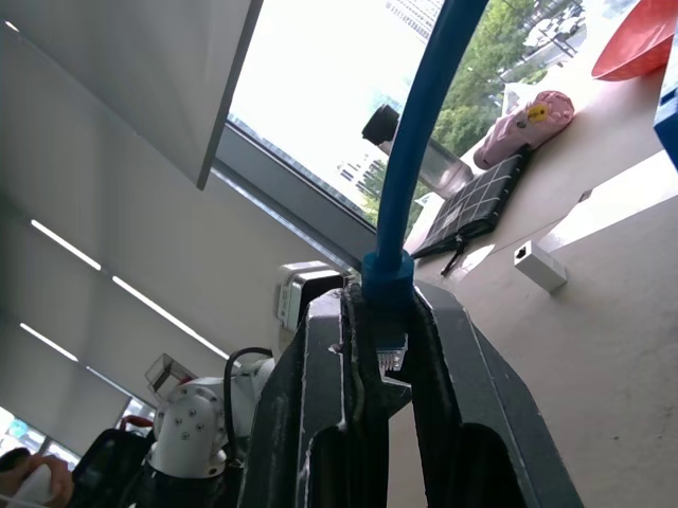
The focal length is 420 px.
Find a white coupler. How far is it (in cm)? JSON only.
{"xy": [539, 266], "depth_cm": 29.7}
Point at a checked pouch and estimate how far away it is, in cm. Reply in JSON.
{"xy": [477, 206], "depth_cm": 51.7}
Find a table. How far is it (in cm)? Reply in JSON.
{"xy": [594, 350], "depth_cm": 23.5}
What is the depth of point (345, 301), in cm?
8.5
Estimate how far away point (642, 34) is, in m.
0.403
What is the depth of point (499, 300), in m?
0.368
